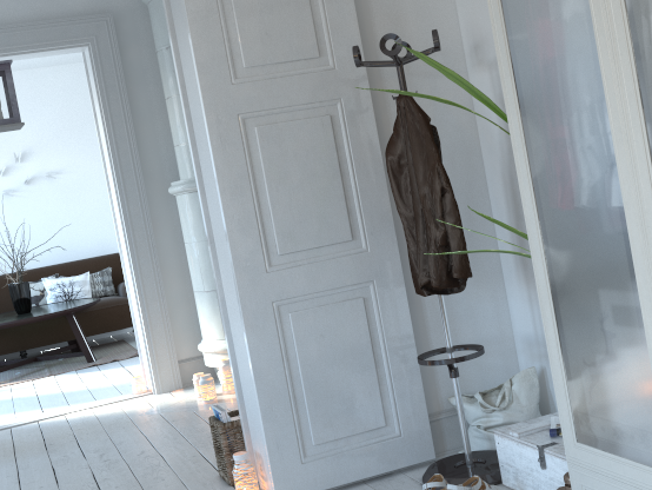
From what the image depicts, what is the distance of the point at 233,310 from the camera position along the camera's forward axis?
4.09 metres

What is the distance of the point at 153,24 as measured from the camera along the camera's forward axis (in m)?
6.61

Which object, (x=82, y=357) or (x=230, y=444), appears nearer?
(x=230, y=444)

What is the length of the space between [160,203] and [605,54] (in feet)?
16.7

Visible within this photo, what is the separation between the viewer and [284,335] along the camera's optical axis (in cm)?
397

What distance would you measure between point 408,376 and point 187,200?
282cm

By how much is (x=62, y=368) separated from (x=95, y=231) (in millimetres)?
2095

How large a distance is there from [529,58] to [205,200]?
1878 mm

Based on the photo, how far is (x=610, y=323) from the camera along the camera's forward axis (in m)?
4.65

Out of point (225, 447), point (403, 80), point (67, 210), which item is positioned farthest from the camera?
point (67, 210)

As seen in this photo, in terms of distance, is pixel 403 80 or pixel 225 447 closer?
pixel 403 80

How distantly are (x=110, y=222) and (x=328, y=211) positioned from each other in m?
7.09

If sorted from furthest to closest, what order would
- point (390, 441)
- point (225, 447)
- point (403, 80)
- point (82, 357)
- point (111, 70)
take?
1. point (82, 357)
2. point (111, 70)
3. point (225, 447)
4. point (390, 441)
5. point (403, 80)

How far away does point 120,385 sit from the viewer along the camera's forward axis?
24.7ft

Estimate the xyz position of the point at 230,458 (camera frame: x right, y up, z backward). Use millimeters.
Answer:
(-400, -891, -4389)

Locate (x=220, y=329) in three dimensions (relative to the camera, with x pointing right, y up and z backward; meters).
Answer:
(-0.66, -0.53, -6.55)

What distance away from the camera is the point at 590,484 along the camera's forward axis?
251cm

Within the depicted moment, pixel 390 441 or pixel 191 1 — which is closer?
pixel 191 1

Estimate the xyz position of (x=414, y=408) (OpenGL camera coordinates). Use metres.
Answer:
(0.35, -0.64, -4.13)

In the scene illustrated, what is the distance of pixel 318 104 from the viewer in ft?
13.1

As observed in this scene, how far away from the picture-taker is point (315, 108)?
13.2 ft

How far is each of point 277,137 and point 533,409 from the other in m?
1.45

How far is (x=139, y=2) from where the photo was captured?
271 inches
